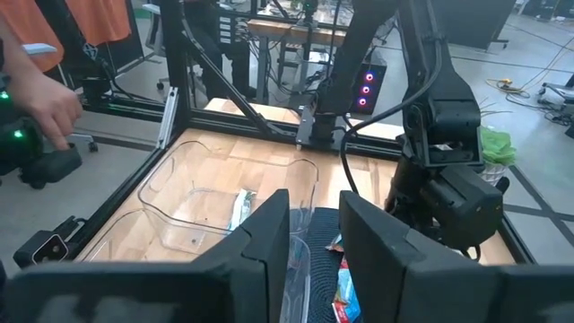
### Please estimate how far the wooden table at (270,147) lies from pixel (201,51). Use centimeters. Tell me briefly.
Straight-line distance, the wooden table at (270,147) to pixel (201,51): 28cm.

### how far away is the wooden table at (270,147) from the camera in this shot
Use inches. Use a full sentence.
The range from the camera to the wooden table at (270,147) is 30in.

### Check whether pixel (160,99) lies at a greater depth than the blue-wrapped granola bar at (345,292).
Yes.

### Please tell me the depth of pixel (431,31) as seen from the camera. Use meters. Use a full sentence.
In this image, the depth of pixel (431,31) is roughly 0.37m.

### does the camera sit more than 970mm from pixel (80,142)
Yes.

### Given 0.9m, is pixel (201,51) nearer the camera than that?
Yes.

